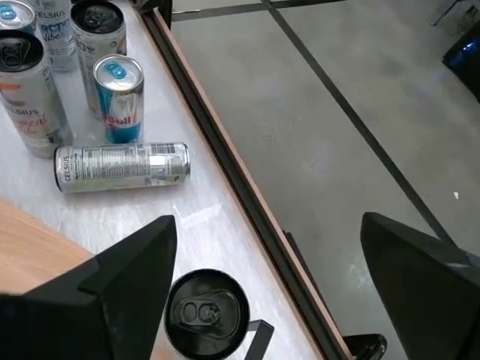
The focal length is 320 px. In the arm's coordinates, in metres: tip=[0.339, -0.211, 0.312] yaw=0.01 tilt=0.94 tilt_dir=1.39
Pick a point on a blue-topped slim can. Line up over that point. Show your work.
Blue-topped slim can: pixel (120, 98)
Spot straight below the gripper: (208, 298)
Gap right in the image ≈ -0.094 m
Gap up in the image ≈ 0.214 m
Image right, in the arm's axes = (cos(yaw), sin(yaw)) = (cos(0.01), sin(0.01)) = (1.000, 0.010)
Image up, in the arm's axes = (-sin(yaw), cos(yaw)) = (-0.010, 1.000)
Move = gap right * image right + gap up * image up = -0.094 * (1.000, 0.010) + 0.214 * (-0.010, 1.000) = (-0.096, 0.213) m
New position = tip + move = (0.339, -0.211) + (-0.096, 0.213) = (0.243, 0.002) m
Length of the move = sqrt((-0.096)^2 + 0.213^2) = 0.234 m
Lined up before the move (within 0.02 m)? 0.234 >= 0.02, so no
